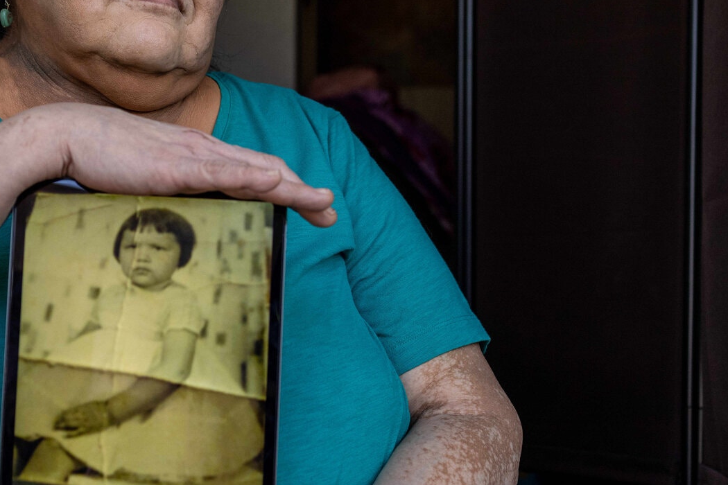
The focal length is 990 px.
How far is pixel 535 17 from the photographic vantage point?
192 centimetres

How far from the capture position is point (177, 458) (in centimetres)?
81

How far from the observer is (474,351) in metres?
1.17

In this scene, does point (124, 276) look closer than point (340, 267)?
Yes

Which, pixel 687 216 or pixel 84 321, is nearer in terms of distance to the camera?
pixel 84 321

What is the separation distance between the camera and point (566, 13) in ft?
6.26

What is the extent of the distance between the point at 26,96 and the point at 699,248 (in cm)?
115

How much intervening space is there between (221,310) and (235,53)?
300 centimetres

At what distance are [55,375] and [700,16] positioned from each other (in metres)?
1.29

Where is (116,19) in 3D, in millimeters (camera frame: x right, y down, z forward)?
(-270, -243, 1051)

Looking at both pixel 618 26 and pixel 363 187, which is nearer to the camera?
pixel 363 187

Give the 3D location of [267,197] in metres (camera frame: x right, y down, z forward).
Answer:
(-0.08, -0.04, 0.83)

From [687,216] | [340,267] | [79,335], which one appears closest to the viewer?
[79,335]

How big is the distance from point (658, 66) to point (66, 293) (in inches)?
51.7

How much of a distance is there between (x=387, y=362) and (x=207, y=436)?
0.31 metres

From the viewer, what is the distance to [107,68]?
3.56 ft

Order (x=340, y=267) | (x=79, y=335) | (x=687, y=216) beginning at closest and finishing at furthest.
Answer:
1. (x=79, y=335)
2. (x=340, y=267)
3. (x=687, y=216)

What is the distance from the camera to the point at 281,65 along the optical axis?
372 centimetres

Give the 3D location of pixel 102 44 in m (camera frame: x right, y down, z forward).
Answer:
(-0.29, -0.22, 1.05)

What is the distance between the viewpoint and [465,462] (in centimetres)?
103

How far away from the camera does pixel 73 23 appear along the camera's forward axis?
106 centimetres

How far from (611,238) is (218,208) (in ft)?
3.96

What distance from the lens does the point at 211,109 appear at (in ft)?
3.93
